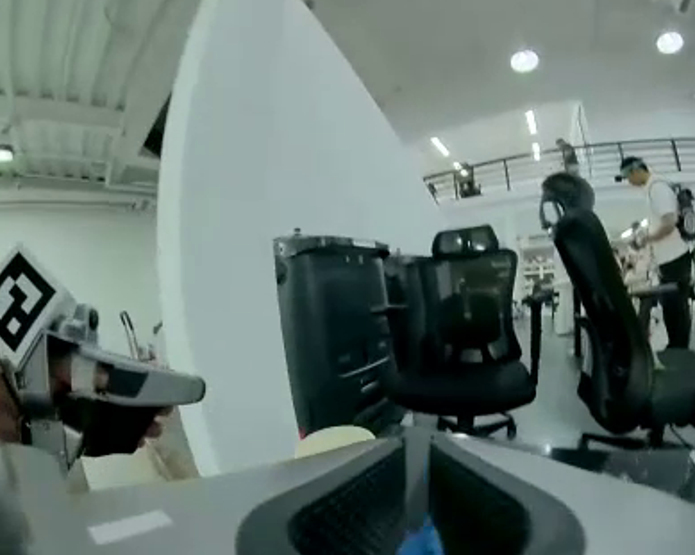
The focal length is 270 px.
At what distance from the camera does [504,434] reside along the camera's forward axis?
1.082m

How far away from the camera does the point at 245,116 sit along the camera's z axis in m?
0.680

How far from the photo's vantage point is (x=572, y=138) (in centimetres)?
420.9

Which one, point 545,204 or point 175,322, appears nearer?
point 175,322

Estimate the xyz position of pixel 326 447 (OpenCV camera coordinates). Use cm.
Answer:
(-3.0, 17.4, 25.4)

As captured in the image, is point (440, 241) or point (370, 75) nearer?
point (440, 241)

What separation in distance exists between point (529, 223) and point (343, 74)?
4.570 meters

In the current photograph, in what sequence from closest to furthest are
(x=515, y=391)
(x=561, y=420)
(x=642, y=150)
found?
1. (x=515, y=391)
2. (x=561, y=420)
3. (x=642, y=150)

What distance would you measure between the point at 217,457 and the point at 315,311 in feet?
1.969

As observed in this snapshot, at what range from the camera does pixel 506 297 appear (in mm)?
1106

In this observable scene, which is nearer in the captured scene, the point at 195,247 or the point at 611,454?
the point at 611,454

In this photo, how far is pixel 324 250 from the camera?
3.466ft

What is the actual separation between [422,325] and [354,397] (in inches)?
20.20

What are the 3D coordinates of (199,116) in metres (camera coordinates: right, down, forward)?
(-0.360, -0.372, 0.587)

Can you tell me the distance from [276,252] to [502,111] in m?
6.139

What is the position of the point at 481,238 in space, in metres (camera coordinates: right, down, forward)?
(0.675, -0.217, 1.269)

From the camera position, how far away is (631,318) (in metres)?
0.437

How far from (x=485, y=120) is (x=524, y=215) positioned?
91.20 inches

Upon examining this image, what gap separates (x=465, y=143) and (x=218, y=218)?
261.88 inches

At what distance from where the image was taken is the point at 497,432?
1.092 m

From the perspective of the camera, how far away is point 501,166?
5283mm

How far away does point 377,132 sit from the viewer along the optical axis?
276.4 cm

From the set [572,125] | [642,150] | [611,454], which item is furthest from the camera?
[572,125]
